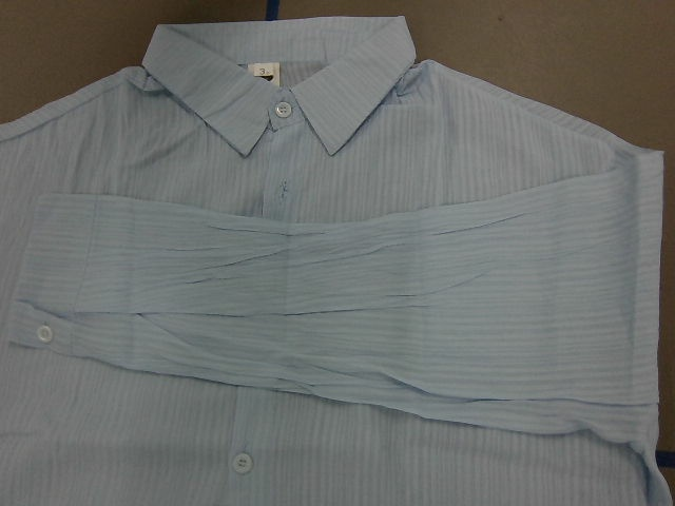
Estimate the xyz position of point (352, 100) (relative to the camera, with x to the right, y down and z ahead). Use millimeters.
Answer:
(11, -116, 376)

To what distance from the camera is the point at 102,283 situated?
1.159 ft

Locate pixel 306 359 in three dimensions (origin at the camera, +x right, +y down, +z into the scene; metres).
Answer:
(-0.022, 0.074, 0.331)

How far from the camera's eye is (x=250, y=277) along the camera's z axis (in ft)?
1.144

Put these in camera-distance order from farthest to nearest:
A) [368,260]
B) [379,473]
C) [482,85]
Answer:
[482,85]
[368,260]
[379,473]

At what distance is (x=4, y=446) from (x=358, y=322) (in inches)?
9.99

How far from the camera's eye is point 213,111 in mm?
382

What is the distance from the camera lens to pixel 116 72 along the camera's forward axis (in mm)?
398

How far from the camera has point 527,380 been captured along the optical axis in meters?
0.322

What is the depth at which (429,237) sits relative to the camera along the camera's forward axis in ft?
1.146

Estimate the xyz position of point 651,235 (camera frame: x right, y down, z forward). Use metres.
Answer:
(0.210, -0.011, 0.327)

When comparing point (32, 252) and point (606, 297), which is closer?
point (606, 297)

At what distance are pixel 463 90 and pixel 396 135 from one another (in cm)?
6.4

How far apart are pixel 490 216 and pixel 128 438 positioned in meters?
0.292

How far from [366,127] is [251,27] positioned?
130 millimetres

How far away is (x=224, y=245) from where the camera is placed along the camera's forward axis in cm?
35.6

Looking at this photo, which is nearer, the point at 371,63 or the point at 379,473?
the point at 379,473

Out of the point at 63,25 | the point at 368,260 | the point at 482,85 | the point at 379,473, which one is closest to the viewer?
the point at 379,473

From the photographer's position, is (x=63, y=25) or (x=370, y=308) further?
(x=63, y=25)

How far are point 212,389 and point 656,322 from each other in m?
0.297

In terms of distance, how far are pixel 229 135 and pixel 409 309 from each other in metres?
0.190

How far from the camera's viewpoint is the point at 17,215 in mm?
372

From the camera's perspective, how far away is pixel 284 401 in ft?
1.070
